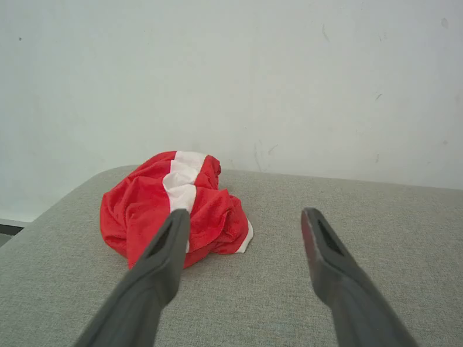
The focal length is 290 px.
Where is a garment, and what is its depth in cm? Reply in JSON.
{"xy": [172, 183], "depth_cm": 34.6}
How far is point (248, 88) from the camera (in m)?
0.60
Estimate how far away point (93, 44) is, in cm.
60.2
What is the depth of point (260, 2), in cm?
51.9
